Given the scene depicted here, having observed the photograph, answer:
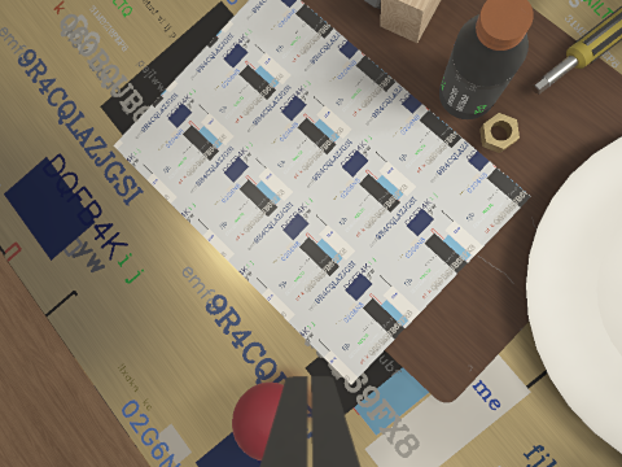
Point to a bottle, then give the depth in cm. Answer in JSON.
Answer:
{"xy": [486, 57], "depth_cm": 30.2}

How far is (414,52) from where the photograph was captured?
40.7 cm

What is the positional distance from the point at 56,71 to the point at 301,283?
308 mm

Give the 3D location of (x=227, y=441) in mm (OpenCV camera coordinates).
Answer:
(-70, 174, 398)

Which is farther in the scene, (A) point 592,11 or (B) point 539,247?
(A) point 592,11

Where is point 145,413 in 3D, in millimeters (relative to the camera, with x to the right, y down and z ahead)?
(-142, 154, 410)

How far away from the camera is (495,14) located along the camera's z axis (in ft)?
0.928

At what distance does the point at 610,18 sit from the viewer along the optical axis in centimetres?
37.1

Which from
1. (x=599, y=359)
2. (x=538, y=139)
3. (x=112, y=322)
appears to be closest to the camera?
(x=599, y=359)

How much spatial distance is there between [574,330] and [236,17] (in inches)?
15.12

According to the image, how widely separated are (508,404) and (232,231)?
0.263m

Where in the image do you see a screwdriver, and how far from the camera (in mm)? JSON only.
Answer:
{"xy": [595, 43], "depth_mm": 368}

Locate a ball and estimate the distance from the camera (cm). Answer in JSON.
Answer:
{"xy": [255, 418], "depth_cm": 34.3}

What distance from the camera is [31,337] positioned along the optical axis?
1090 mm

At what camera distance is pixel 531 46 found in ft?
1.294

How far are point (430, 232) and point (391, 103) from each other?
0.115 meters

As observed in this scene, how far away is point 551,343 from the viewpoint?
1.166 ft

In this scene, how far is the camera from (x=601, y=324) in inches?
14.31

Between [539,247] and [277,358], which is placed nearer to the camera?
[539,247]

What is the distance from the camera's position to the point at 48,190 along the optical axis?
44.1cm

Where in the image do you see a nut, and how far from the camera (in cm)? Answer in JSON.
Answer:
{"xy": [507, 126], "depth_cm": 38.3}
